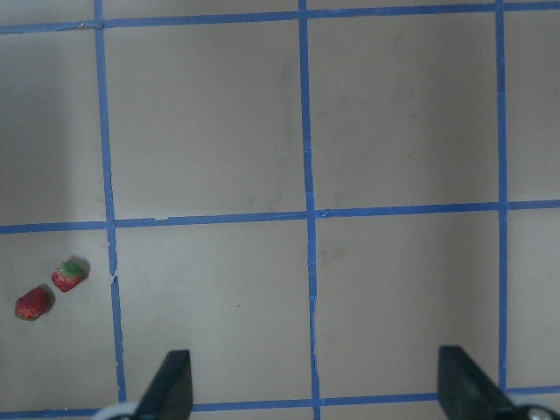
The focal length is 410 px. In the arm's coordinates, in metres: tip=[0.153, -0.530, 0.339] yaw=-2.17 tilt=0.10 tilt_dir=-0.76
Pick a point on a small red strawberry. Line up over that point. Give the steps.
Small red strawberry: pixel (68, 275)
Going straight down, the gripper lands at: (289, 257)
Offset right in the picture ≈ -0.257 m
Offset up in the picture ≈ -0.012 m
Picture right, in the arm's axes = (cos(yaw), sin(yaw)) = (cos(-2.17), sin(-2.17)) = (-0.564, -0.826)
Picture up, in the arm's axes = (-sin(yaw), cos(yaw)) = (0.826, -0.564)
Move = offset right × picture right + offset up × picture up = -0.257 × (-0.564, -0.826) + (-0.012) × (0.826, -0.564) = (0.135, 0.219) m
New position = tip + move = (0.153, -0.530) + (0.135, 0.219) = (0.288, -0.311) m
Distance to move = √(0.135² + 0.219²) = 0.257 m
Lined up before the move (within 0.02 m)? 0.257 ≥ 0.02, so no
